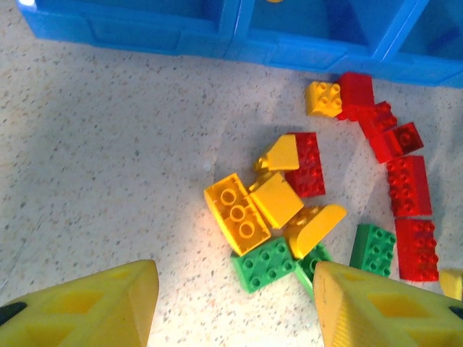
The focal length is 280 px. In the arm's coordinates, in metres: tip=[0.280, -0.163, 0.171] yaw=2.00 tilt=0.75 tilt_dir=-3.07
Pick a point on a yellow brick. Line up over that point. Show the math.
Yellow brick: at (237, 213)
Where the gripper would land: (178, 252)
Error right in the picture ≈ 0.046 m
Error up in the picture ≈ 0.033 m
Picture right, in the arm's axes = (cos(yaw), sin(yaw)) = (cos(2.00), sin(2.00)) = (-0.416, 0.909)
Picture up, in the arm's axes = (-sin(yaw), cos(yaw)) = (-0.909, -0.416)
Move = error right · picture right + error up · picture up = 0.046 · (-0.416, 0.909) + 0.033 · (-0.909, -0.416) = (-0.049, 0.028) m
New position = tip + move = (0.280, -0.163) + (-0.049, 0.028) = (0.231, -0.135) m
Length of the move = √((-0.049)² + 0.028²) = 0.056 m
Already lined up (within 0.02 m)? 0.056 ≥ 0.02, so no
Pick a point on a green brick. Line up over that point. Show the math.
Green brick: at (264, 264)
Where the gripper would land: (178, 252)
Error right in the picture ≈ 0.071 m
Error up in the picture ≈ -0.009 m
Picture right, in the arm's axes = (cos(yaw), sin(yaw)) = (cos(2.00), sin(2.00)) = (-0.416, 0.909)
Picture up, in the arm's axes = (-sin(yaw), cos(yaw)) = (-0.909, -0.416)
Move = error right · picture right + error up · picture up = 0.071 · (-0.416, 0.909) + (-0.009) · (-0.909, -0.416) = (-0.021, 0.068) m
New position = tip + move = (0.280, -0.163) + (-0.021, 0.068) = (0.259, -0.095) m
Length of the move = √((-0.021)² + 0.068²) = 0.071 m
Already lined up (within 0.02 m)? 0.071 ≥ 0.02, so no
